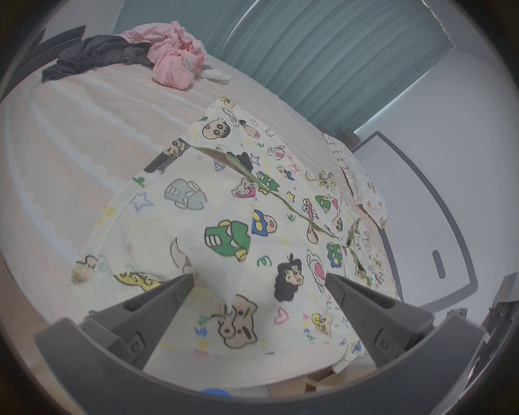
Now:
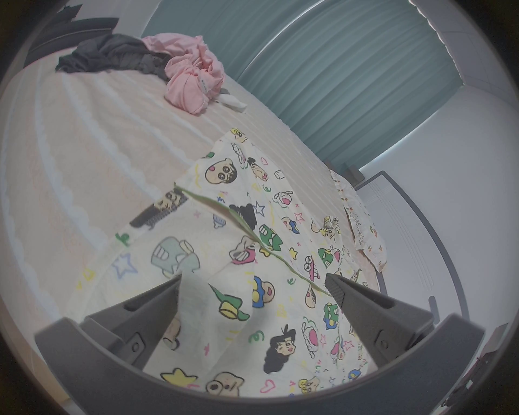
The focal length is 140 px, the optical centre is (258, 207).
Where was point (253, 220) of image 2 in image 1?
[250, 165]
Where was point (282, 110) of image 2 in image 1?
[268, 79]
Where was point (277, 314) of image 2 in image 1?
[281, 243]
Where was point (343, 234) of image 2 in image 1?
[340, 188]
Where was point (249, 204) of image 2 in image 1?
[244, 153]
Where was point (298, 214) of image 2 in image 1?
[292, 166]
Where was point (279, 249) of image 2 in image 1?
[276, 190]
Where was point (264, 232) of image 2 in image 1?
[261, 177]
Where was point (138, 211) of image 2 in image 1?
[150, 161]
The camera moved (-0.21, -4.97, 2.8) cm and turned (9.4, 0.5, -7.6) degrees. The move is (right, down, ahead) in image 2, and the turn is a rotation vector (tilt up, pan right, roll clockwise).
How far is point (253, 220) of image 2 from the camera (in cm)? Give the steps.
In image 1: (250, 165)
Lens distortion: small
Without the rotation = (250, 165) rotated by (-9.4, -0.5, 7.6) degrees = (253, 188)
Shift in y = 188 - 220 = -32 px
Pixels from centre = 188 - 207 = -19 px
Depth = (focal length × move down - pixels from centre × move ahead) / shift = (140 × (-4.97) - (-19) × 2.8) / (-32) = (-695.8 - (-53.2)) / (-32) = -642.6 / (-32) = 20.1 cm
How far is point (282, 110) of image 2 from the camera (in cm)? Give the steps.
In image 1: (268, 79)
Lens distortion: too large to triangulate
Depth by eye ≈ 122.5 cm
